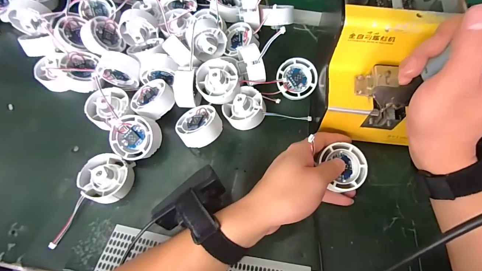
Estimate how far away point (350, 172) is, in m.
0.292
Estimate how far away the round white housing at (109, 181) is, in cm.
31.4
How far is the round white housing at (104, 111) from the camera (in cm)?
35.7
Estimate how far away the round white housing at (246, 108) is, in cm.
35.1
